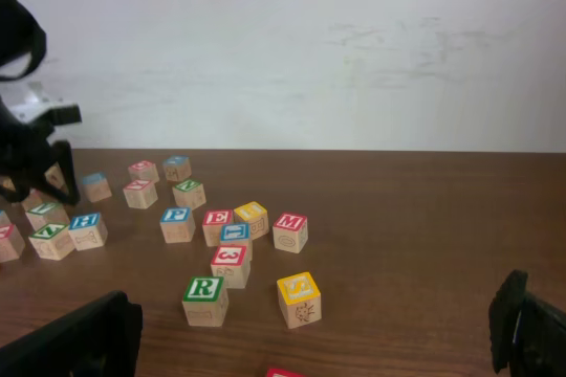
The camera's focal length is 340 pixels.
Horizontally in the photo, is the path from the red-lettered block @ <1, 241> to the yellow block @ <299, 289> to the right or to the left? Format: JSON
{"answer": "right"}
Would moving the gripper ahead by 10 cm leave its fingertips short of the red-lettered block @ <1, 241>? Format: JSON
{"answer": true}
